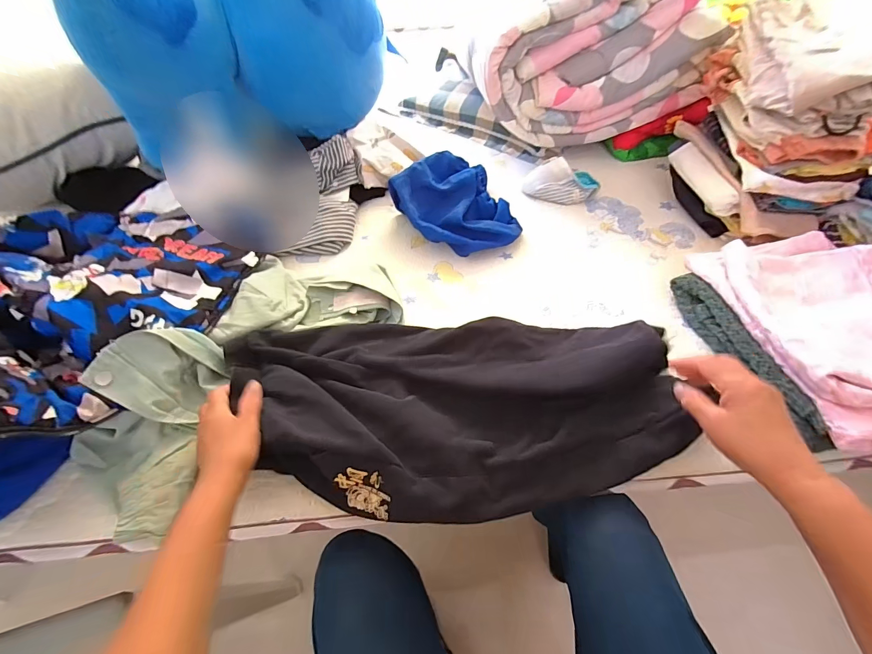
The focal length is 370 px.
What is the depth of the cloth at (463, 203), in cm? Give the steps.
Endpoints: (421, 159), (484, 251)
True size ~ 21.7 cm
Size in pixels = sqrt((484 - 421)**2 + (251 - 159)**2) = 112 px
Distance from the camera = focal length * true size / size in pixels = 370 * 21.7 / 112 = 71.7 cm
